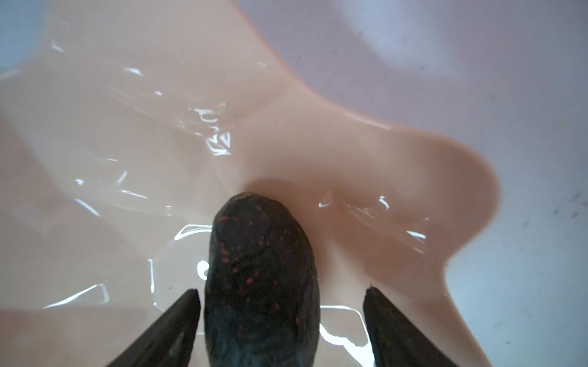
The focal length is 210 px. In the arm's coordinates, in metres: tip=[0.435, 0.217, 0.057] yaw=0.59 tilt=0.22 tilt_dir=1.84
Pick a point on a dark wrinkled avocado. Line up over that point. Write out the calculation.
Dark wrinkled avocado: pixel (262, 310)
Where the gripper would land: (280, 300)
Offset right in the picture ≈ -0.009 m
Offset up in the picture ≈ 0.007 m (as if seen from straight overhead; perspective puts the point's pixel below the landing spot)
Picture right, in the arm's axes = (cos(yaw), sin(yaw)) = (cos(0.59), sin(0.59)) = (0.831, 0.556)
Picture up, in the arm's axes = (-sin(yaw), cos(yaw)) = (-0.556, 0.831)
Move = offset right × picture right + offset up × picture up = -0.009 × (0.831, 0.556) + 0.007 × (-0.556, 0.831) = (-0.011, 0.001) m
Goal = tip + move = (0.435, 0.217) + (-0.011, 0.001) = (0.424, 0.218) m
Distance to move = √((-0.011)² + 0.001²) = 0.011 m
Lined up before moving (within 0.02 m)? 0.011 < 0.02, so yes
